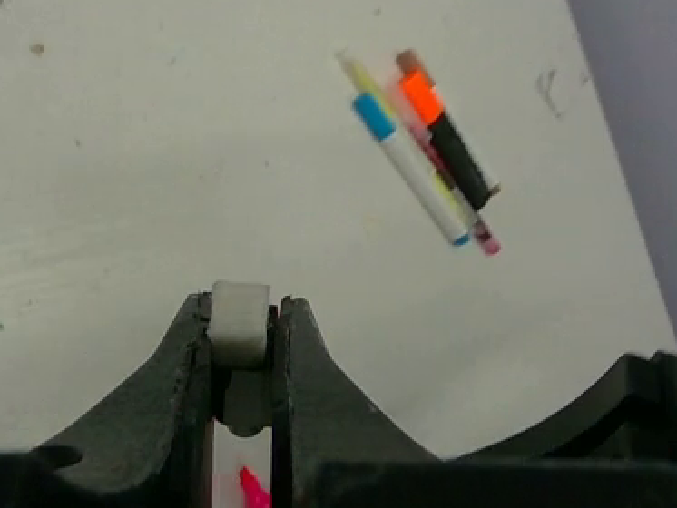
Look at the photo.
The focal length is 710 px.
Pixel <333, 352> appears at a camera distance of 39.6 centimetres.
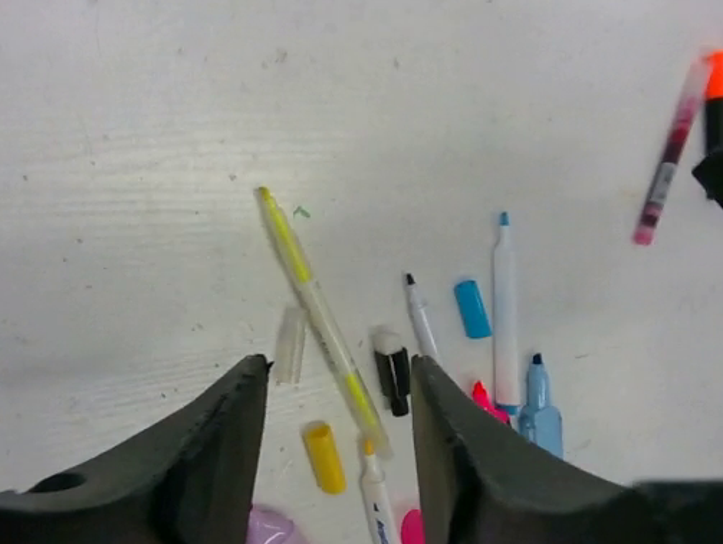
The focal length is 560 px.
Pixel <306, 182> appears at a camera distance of 25.3 centimetres.
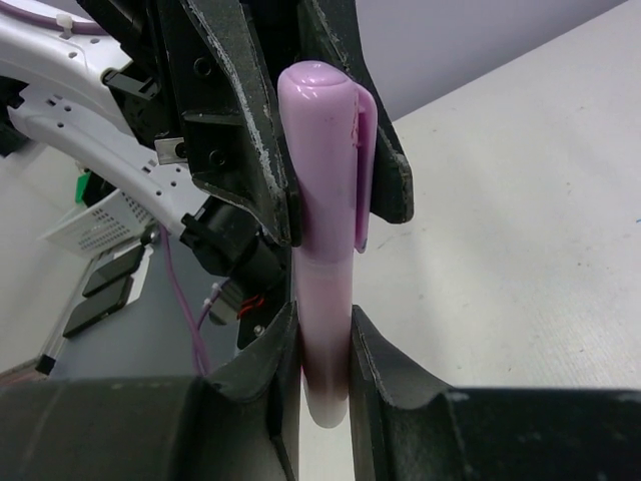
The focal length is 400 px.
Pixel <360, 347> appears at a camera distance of 9.9 centimetres.
